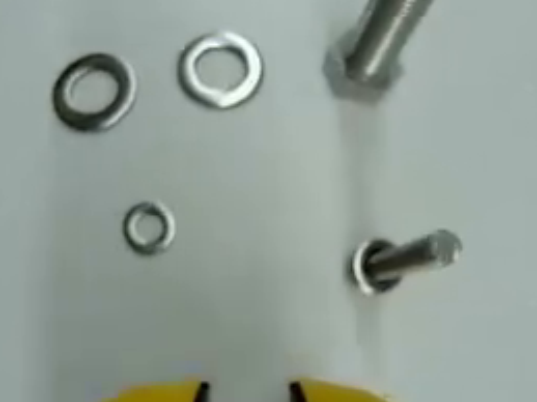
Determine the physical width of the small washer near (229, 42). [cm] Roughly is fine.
3 cm
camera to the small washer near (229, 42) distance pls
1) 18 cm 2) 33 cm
1) 18 cm
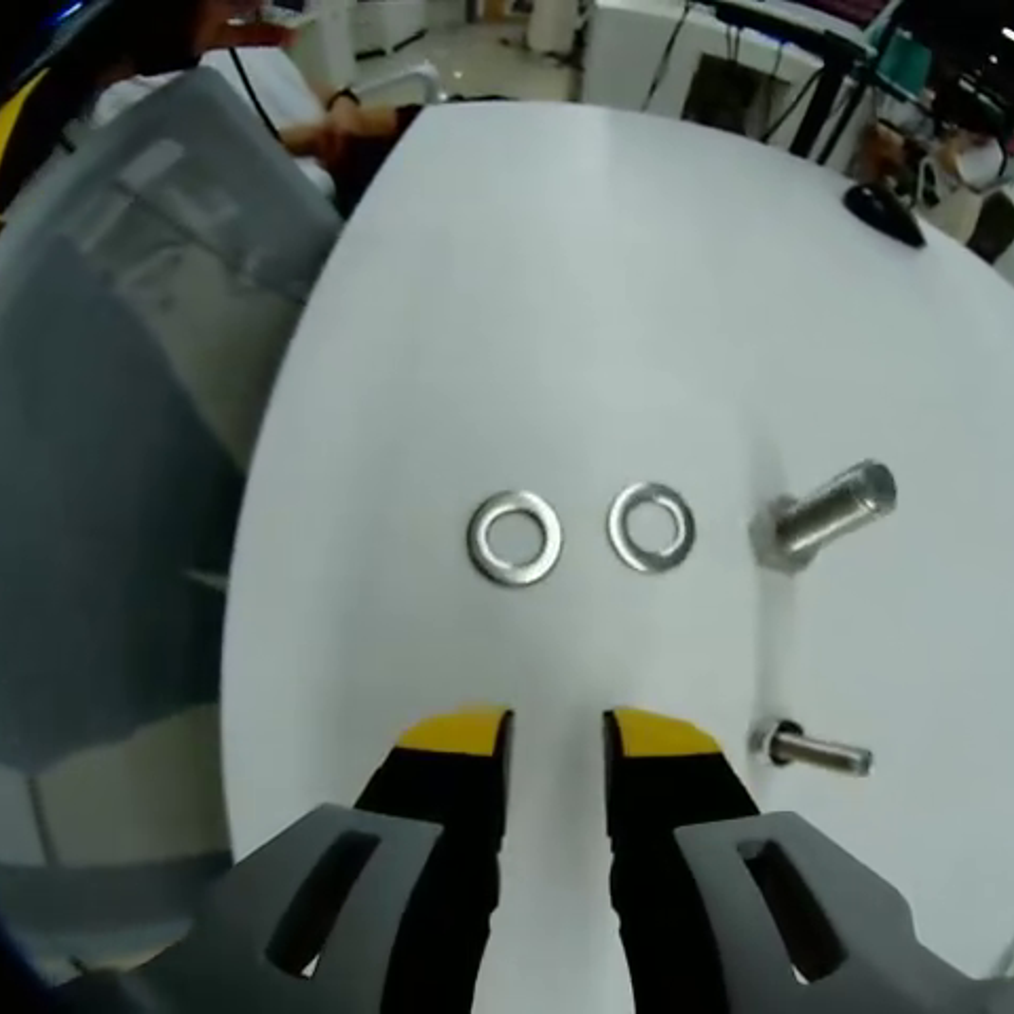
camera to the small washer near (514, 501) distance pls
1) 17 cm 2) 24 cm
1) 17 cm
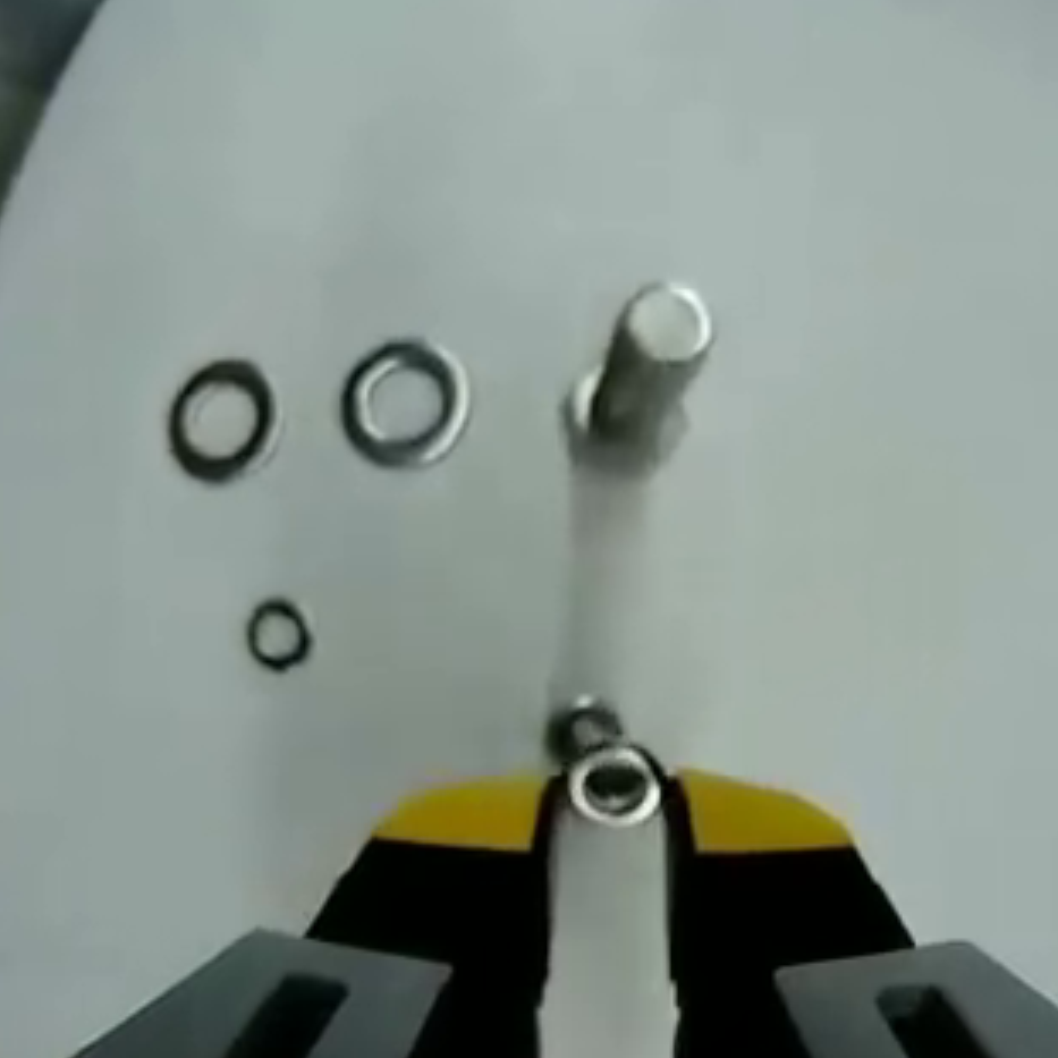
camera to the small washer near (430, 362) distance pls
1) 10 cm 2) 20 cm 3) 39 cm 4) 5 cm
2) 20 cm
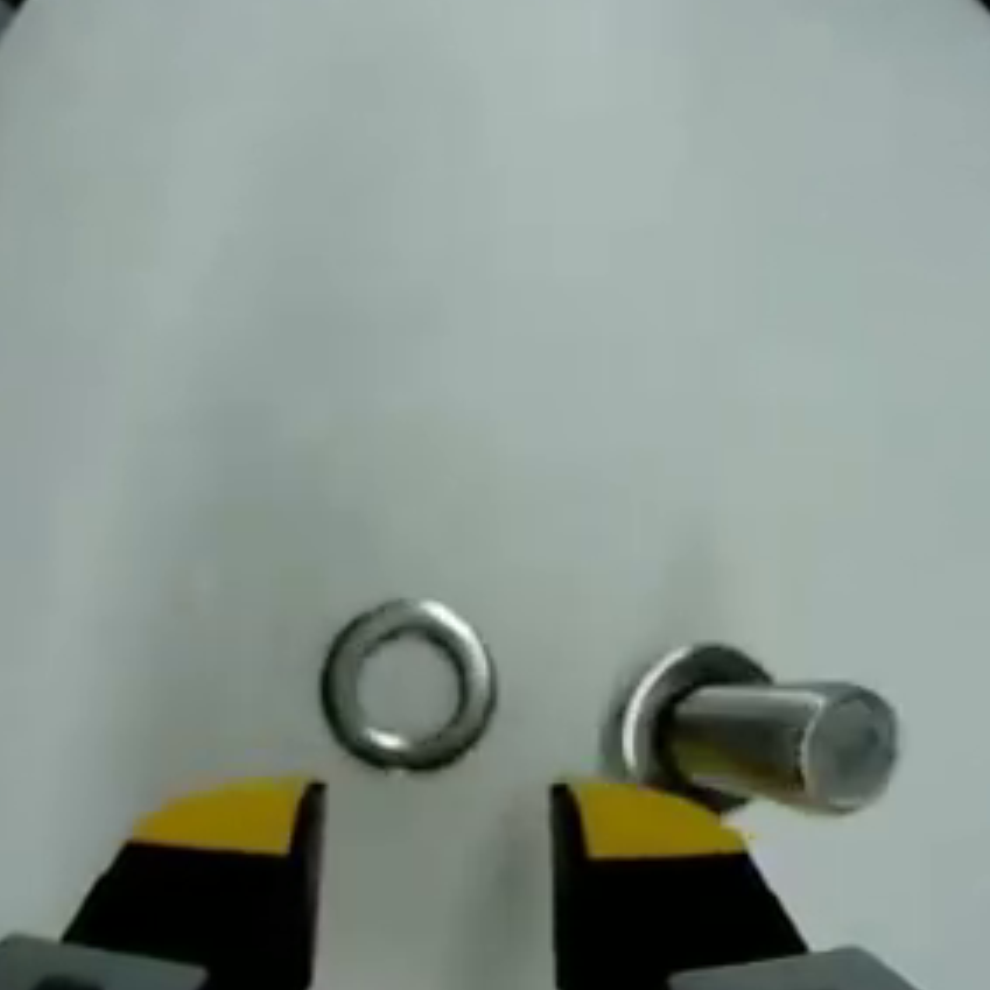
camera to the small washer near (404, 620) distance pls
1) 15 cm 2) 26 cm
1) 15 cm
